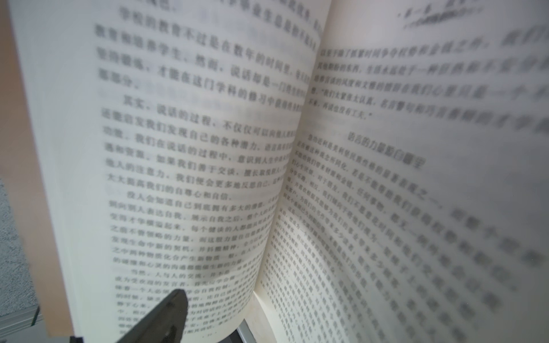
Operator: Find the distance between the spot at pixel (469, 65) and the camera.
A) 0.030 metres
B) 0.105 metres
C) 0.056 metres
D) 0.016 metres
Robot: C) 0.056 metres
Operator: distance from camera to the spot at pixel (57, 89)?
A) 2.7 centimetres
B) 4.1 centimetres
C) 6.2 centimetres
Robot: C) 6.2 centimetres
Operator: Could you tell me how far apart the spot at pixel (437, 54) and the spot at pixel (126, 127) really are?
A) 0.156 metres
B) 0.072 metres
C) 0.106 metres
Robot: C) 0.106 metres
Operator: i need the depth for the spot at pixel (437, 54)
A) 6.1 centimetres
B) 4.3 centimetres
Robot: A) 6.1 centimetres
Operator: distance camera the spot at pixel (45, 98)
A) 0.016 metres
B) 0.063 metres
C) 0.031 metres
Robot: B) 0.063 metres
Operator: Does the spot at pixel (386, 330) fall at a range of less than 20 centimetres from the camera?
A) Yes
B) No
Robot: A) Yes
